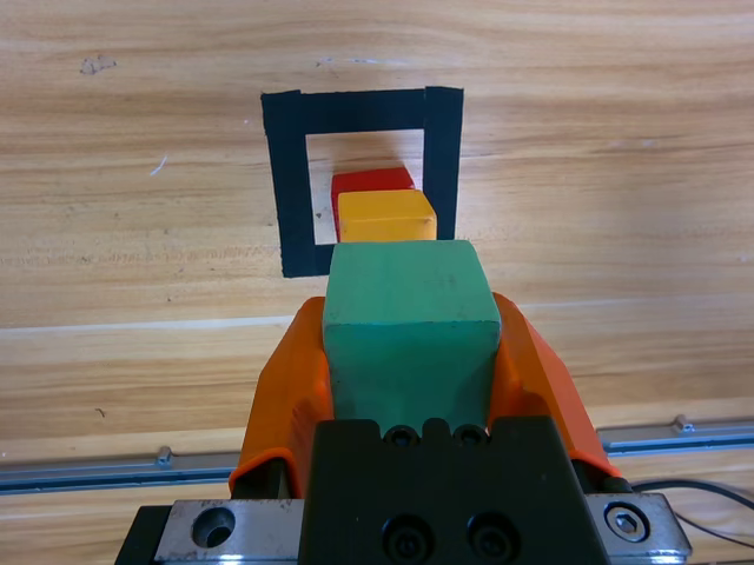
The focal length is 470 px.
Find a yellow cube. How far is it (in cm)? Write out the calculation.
Location: (375, 214)
Endpoints: (340, 216), (435, 214)
Size in the image = sqrt((435 - 340)^2 + (216 - 214)^2) = 95 px
True size: about 3.8 cm
Distance from the camera = focal length * true size / size in the image = 470 * 3.8 / 95 = 18.8 cm
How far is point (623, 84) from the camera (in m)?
0.238
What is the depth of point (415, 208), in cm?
18.9
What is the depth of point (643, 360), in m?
0.325
